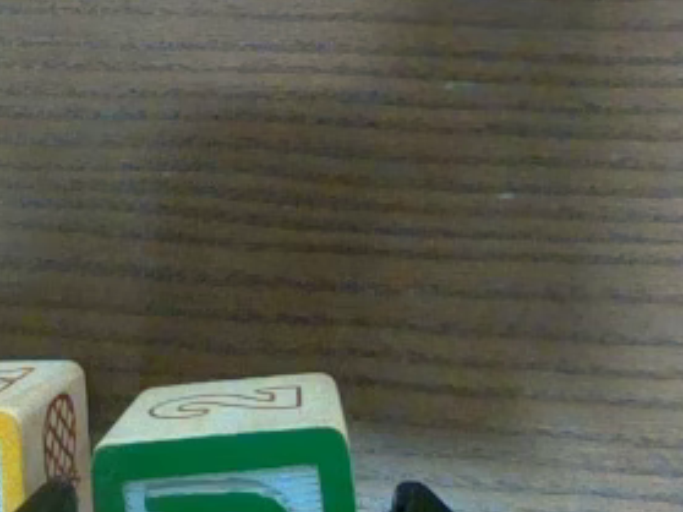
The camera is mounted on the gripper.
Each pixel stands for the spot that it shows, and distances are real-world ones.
Checking: how far is the point at (561, 300) from the point at (488, 292)?
=> 1.1 cm
In this image, is the table near (417, 52) over 21 cm away from the camera?
a. Yes b. No
=> b
How much distance separates the camera from the point at (613, 94)?
a. 7.6 cm b. 12.0 cm
=> b
Depth of the point at (140, 317) from the viewer?
a. 11.8 cm b. 6.5 cm
=> a
I want to know how far the point at (547, 478) is from the camera.
a. 26.4 cm b. 5.7 cm c. 12.3 cm
=> c
From where the camera sits, does the point at (228, 500) lie nearer than the point at (488, 292)?
a. No b. Yes
=> b
From where this photo was taken, how far away is the point at (588, 275)?
a. 12.1 cm b. 23.4 cm
=> a
How far off is the point at (561, 300) from whoever took this picture?
a. 25.9 cm b. 12.1 cm
=> b
